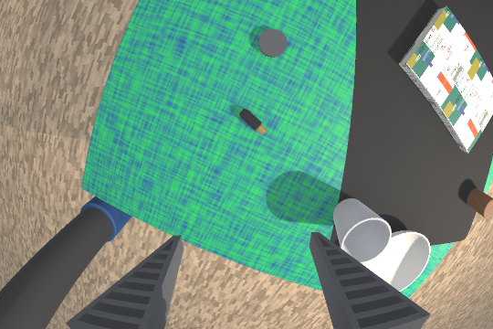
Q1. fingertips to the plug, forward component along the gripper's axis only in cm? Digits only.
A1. 26.7

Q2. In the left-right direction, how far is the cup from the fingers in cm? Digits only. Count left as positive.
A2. -20.8

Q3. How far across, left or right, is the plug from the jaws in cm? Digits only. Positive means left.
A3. -1.3

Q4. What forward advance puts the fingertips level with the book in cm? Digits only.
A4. 24.7

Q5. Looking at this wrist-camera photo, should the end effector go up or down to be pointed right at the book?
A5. up

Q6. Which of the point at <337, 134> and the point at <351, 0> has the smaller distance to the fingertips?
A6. point at <337, 134>

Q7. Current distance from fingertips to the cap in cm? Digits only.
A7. 30.3

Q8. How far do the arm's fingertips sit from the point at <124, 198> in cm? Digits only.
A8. 38.8

